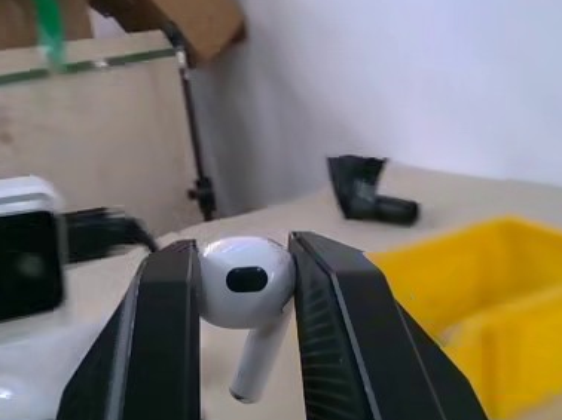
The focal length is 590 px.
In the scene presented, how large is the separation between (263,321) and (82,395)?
42mm

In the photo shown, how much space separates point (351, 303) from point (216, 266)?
31 millimetres

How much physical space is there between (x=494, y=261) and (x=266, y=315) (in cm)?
45.7

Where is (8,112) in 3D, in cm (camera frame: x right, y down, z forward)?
(-52.9, -19.2, 109.0)

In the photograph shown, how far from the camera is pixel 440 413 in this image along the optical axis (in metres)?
0.064

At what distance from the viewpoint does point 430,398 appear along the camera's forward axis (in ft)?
0.214

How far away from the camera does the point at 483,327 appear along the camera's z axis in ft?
1.174

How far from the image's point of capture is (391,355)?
0.068 m

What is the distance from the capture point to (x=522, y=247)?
1.683ft

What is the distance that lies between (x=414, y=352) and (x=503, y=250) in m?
0.485

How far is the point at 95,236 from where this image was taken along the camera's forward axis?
0.752ft

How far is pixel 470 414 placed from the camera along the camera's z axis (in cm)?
6.5

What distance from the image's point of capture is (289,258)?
10.1 centimetres

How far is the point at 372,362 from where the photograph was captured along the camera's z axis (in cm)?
6.7

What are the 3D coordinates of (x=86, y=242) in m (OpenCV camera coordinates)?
(-0.077, 0.013, 0.226)

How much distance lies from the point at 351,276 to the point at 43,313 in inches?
6.37

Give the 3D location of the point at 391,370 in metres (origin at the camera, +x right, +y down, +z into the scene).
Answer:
(0.012, 0.018, 0.067)
